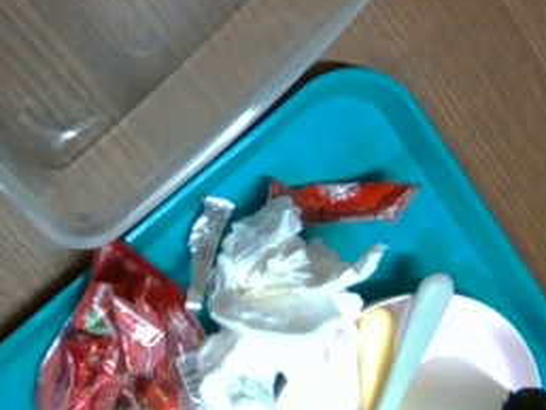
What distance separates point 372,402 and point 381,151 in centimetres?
14.1

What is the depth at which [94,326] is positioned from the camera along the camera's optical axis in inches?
12.99

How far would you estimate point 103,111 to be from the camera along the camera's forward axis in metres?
0.34

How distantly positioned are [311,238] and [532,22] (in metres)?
0.18

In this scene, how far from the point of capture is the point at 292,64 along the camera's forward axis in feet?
0.86

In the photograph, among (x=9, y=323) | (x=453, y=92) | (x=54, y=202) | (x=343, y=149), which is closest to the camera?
(x=54, y=202)

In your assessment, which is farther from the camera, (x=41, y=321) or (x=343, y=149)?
(x=343, y=149)

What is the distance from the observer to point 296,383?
37.4cm

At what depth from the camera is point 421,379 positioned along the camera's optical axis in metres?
0.42

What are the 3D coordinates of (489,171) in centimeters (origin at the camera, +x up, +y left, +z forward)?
(2.1, -12.7, 43.6)

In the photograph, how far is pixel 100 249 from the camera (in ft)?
1.05

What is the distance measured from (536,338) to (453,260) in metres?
0.09

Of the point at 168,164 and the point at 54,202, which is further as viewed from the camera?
the point at 54,202

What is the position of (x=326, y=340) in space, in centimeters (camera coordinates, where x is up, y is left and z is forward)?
(-6.5, -2.4, 34.2)

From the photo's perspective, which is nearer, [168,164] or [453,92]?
[168,164]

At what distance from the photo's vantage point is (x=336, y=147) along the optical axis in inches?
15.24

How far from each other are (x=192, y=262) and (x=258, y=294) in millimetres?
39

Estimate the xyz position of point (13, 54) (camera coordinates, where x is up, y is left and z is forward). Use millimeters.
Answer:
(72, 124, 314)

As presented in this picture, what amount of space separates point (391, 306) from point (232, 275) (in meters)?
0.10

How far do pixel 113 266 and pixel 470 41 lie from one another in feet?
0.79

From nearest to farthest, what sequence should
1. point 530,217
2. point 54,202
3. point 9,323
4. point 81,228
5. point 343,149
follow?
point 81,228 < point 54,202 < point 9,323 < point 343,149 < point 530,217

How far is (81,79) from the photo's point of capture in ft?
1.08

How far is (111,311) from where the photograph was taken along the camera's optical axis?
1.062 ft
